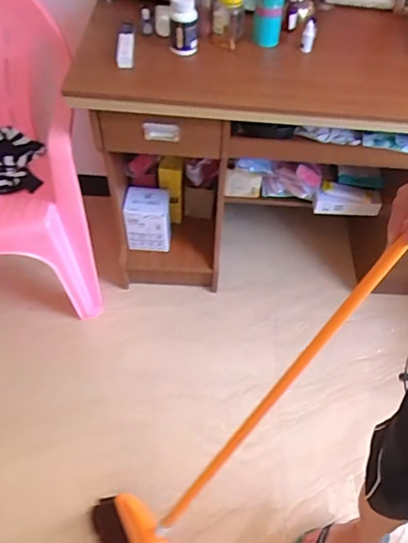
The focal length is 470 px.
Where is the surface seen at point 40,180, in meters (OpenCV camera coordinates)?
(-0.449, -0.253, 1.363)

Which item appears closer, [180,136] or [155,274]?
[180,136]

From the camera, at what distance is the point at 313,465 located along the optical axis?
1231mm

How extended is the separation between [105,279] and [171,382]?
391mm

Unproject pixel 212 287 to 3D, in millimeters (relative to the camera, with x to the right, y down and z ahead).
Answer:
(31, 54, 1566)

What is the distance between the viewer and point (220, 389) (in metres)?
1.389

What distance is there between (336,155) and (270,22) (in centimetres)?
34.5

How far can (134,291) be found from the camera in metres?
1.565

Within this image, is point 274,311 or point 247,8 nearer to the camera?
point 247,8

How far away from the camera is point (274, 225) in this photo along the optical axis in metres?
1.518

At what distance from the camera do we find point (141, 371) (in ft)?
4.738

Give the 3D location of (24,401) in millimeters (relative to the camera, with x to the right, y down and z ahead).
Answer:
(-495, 364, 1362)

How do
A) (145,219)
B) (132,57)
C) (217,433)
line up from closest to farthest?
1. (132,57)
2. (217,433)
3. (145,219)

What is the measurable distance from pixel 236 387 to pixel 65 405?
0.486 m

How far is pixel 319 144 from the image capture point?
1119 mm

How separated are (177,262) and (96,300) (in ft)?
0.914

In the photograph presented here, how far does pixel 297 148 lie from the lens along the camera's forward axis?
112.0 cm

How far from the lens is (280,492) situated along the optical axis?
1196 mm

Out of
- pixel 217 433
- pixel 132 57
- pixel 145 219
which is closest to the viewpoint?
pixel 132 57

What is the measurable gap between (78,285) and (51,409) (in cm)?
35.6

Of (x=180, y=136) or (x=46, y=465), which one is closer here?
(x=180, y=136)

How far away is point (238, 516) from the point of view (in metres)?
1.170

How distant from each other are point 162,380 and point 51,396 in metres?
0.311
